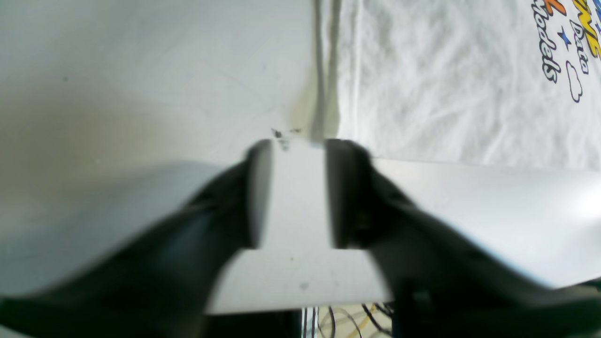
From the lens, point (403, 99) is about 0.18 m away.
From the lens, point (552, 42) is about 0.25 m away.
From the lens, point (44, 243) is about 0.11 m away.
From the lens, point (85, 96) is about 0.12 m away.
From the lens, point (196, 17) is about 0.14 m away.
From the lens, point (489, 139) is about 0.21 m away.
